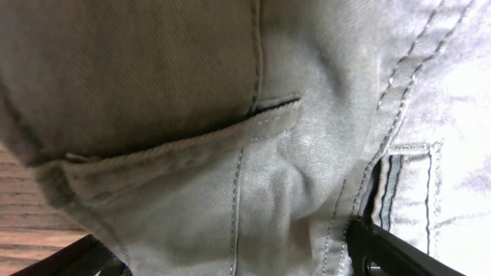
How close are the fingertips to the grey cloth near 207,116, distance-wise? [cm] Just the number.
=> 5
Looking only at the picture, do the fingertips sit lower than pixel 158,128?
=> yes
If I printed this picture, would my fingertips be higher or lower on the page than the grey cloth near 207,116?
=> lower
